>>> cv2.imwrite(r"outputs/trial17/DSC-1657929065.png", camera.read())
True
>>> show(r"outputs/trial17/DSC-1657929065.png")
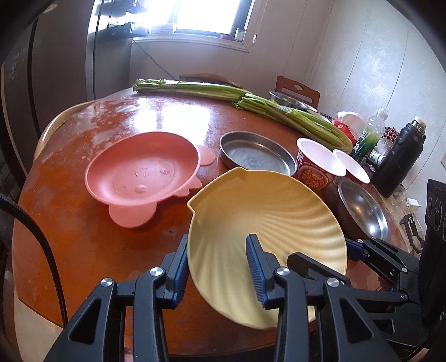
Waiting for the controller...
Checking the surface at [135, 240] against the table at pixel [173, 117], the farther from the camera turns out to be the table at pixel [173, 117].
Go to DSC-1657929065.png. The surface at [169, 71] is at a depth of 103.8cm.
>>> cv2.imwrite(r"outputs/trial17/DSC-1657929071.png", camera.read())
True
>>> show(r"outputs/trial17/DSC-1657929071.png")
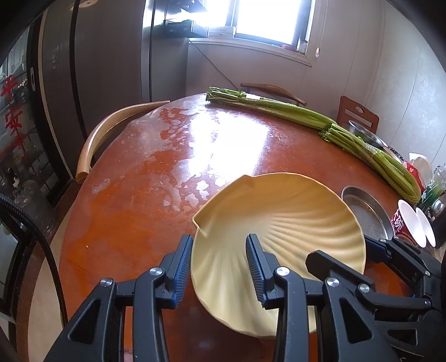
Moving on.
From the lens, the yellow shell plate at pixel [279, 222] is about 15.2cm away.
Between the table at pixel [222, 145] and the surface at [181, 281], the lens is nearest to the surface at [181, 281].
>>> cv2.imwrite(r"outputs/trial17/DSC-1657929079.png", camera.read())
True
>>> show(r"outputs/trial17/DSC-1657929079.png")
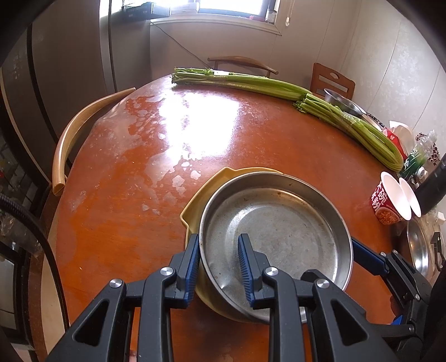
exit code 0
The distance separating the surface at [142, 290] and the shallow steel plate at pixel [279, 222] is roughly 12.7cm.
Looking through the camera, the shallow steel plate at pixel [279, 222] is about 15.2cm away.
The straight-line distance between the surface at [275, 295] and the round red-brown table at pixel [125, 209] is 17.4cm.
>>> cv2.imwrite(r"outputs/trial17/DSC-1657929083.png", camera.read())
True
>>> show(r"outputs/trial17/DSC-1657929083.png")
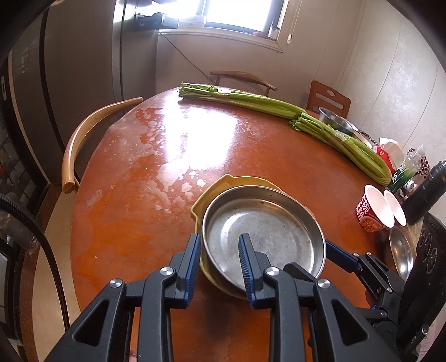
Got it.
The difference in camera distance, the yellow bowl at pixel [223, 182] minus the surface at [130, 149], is -7.4cm.
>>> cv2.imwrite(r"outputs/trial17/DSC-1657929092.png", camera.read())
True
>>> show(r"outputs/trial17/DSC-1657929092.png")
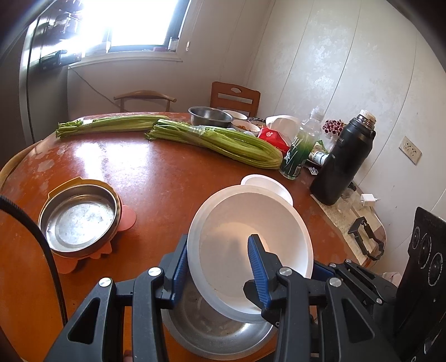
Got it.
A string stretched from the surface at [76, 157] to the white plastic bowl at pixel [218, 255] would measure 44.2cm.
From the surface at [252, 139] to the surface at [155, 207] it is 32.1cm.
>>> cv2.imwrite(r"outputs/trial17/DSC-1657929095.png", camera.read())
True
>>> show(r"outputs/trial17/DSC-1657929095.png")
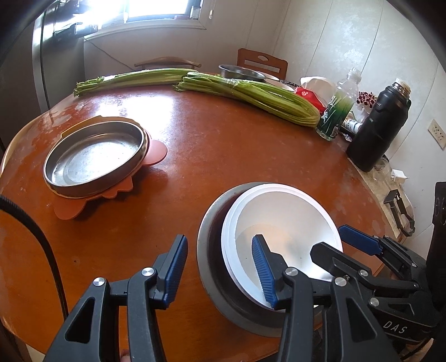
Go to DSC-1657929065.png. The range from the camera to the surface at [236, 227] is 14.7cm.
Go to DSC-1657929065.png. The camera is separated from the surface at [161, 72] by 103.0cm.
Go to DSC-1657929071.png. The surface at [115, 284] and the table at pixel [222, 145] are 26.7cm apart.
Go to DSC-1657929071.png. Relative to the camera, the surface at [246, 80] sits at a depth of 105.4cm.
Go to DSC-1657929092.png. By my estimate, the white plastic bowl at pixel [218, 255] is 14.9cm from the camera.
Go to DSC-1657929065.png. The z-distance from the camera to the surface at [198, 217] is 12.9cm.
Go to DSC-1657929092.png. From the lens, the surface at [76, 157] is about 32.1cm away.
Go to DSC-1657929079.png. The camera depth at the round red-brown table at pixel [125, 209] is 17.3cm.
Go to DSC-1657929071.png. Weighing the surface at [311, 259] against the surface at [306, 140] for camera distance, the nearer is the surface at [311, 259].
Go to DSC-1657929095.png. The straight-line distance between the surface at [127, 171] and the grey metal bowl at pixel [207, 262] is 12.2cm.
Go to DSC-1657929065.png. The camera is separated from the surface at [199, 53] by 97.1cm.
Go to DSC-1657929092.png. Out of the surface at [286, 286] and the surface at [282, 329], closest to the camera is the surface at [282, 329].
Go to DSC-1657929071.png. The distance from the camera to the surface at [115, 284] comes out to 6.4cm.
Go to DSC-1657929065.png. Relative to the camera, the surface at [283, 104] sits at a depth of 52.5cm.
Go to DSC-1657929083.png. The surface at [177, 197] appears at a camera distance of 22.8cm.
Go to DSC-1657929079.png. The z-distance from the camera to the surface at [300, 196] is 16.7cm.
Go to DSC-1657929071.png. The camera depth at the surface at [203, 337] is 10.1cm.
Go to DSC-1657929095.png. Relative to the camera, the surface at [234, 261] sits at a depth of 10.3cm.
